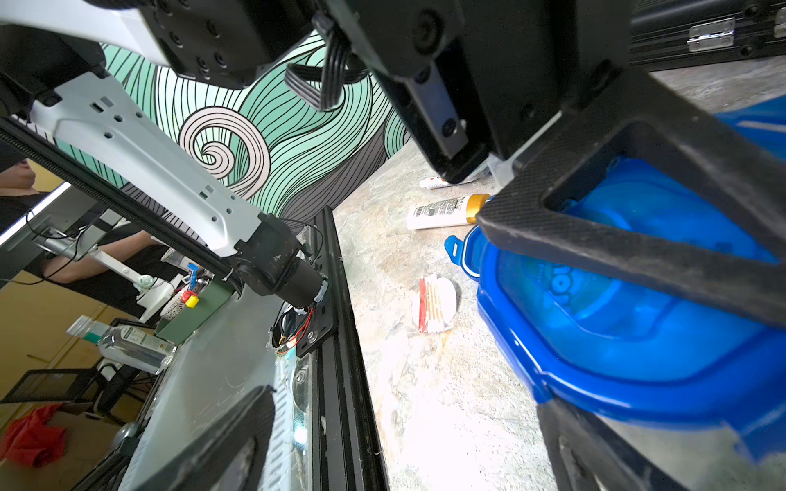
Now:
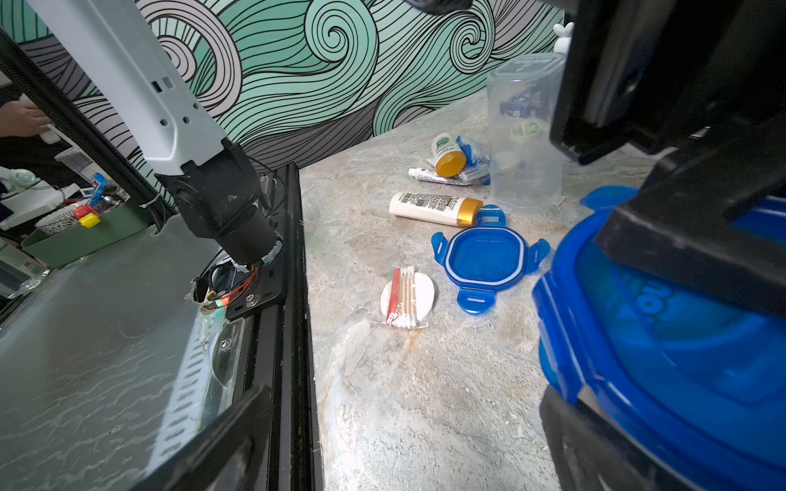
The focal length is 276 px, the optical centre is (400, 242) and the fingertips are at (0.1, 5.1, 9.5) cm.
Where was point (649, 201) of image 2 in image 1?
[494, 204]
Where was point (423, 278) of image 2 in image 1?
[445, 282]
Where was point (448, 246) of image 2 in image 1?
[462, 246]
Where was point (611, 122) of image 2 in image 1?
[459, 151]
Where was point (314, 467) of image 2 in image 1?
[383, 468]
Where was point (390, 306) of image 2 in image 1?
[420, 315]
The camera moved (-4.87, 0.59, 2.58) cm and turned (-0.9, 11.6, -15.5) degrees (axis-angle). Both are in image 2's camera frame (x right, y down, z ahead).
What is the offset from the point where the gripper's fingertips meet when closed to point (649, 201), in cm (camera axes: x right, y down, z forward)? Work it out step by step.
Same point in image 1: (494, 204)
Lens distortion: small
Without the rotation = (494, 204) rotated by (0.9, -11.6, 15.5) degrees = (442, 220)
Shift in x = 442 - 649 = -207 px
Pixels from centre = 442 - 400 = 42 px
Depth = (focal length · move right - pixels from centre · move ahead) / shift = (276 · (-4.87) - 42 · 2.58) / (-207) = (-1344.12 - 108.36) / (-207) = -1452.48 / (-207) = 7.0 cm
Right of the camera = (x - centre x) · depth / focal length = (649 - 400) · 7.0 / 276 = 6.3 cm
Down from the camera = (y - centre y) · depth / focal length = (201 - 242) · 7.0 / 276 = -1.0 cm
Offset = (right, down, depth) - fingertips = (6.3, -1.0, 7.0) - (0.1, 5.1, 9.5) = (6.2, -6.1, -2.5) cm
Is that point where the fingertips would close? no
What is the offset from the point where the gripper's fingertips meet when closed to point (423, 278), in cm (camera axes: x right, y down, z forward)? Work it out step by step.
Same point in image 1: (445, 282)
Lens distortion: small
Without the rotation = (445, 282) rotated by (0.9, -11.6, 15.5) degrees = (378, 280)
Shift in x = 378 - 423 = -45 px
Pixels from centre = 378 - 400 = -22 px
Depth = (focal length · move right - pixels from centre · move ahead) / shift = (276 · (-4.87) - (-22) · 2.58) / (-45) = (-1344.12 - (-56.76)) / (-45) = -1287.36 / (-45) = 28.6 cm
Right of the camera ≈ 2.4 cm
Down from the camera ≈ 3.4 cm
Offset = (right, down, depth) - fingertips = (2.4, 3.4, 28.6) - (0.1, 5.1, 9.5) = (2.3, -1.7, 19.1) cm
Is that point where the fingertips would close? no
